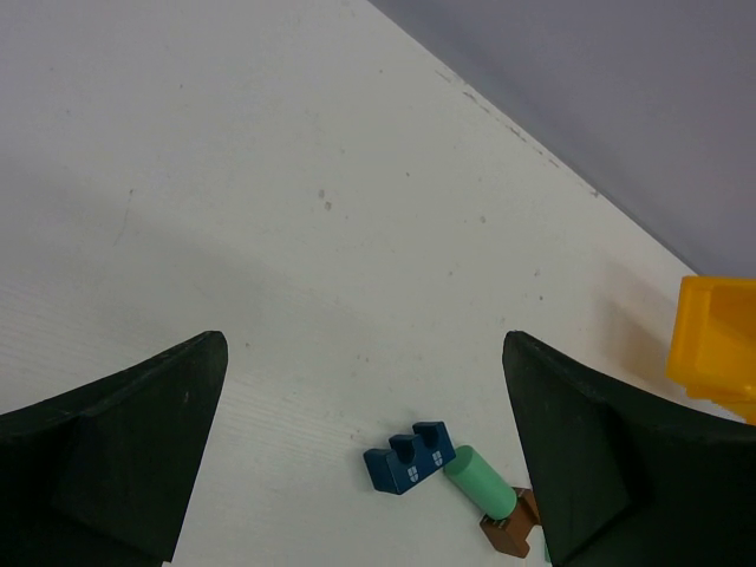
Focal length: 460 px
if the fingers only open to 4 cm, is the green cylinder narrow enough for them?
Yes.
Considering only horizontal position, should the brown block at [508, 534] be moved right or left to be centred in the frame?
Left.
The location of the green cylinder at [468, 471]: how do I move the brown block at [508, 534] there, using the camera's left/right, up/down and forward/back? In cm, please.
Left: 3.2 cm; up: 5.1 cm; back: 0.4 cm.
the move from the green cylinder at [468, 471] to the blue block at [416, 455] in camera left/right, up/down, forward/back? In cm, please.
Left: 4.2 cm; up: 2.3 cm; back: 2.7 cm.
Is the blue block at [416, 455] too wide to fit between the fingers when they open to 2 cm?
Yes.
